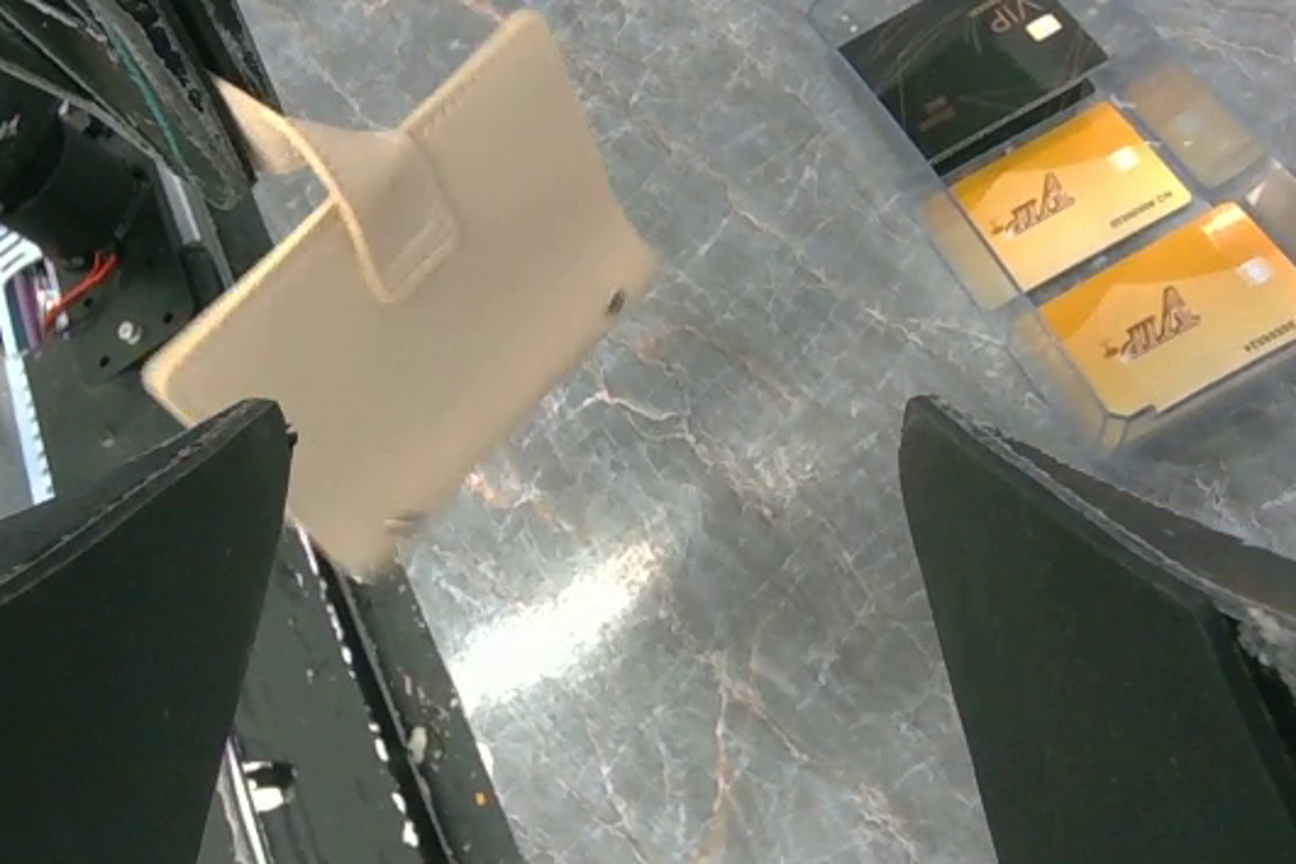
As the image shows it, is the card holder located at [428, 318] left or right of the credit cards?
left
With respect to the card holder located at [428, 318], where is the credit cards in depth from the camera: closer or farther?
farther
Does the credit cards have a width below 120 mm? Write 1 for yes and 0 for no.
1
